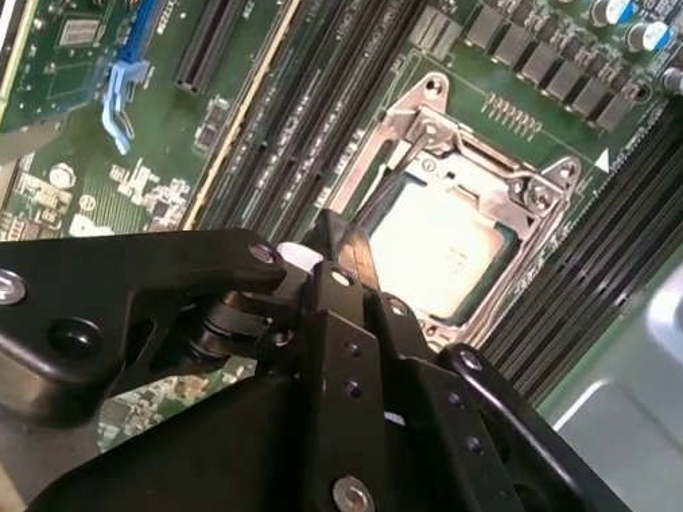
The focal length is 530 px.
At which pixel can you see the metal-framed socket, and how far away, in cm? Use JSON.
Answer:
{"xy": [548, 189], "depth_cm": 18.3}

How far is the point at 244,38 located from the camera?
15.9cm

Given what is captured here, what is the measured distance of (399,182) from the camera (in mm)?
177

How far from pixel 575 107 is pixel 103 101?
0.143m

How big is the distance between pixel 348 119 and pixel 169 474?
5.15 inches

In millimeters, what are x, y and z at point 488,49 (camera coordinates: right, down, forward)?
(44, -63, 163)

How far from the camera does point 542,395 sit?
0.220 meters

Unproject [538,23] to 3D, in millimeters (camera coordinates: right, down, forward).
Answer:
(60, -71, 165)

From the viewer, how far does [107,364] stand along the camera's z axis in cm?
6.5

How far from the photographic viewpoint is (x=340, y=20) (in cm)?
15.9

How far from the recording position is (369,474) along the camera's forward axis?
0.068 m

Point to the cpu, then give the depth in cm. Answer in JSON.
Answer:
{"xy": [438, 247], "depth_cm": 18.5}

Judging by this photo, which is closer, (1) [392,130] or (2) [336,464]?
(2) [336,464]

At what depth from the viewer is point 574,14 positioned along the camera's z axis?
0.165 m

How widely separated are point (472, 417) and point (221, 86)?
12.3 cm

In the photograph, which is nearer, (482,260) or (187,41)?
(187,41)

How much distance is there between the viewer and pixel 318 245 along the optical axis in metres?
0.147

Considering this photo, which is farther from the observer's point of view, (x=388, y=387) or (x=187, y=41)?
(x=187, y=41)

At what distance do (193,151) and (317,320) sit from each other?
96 mm
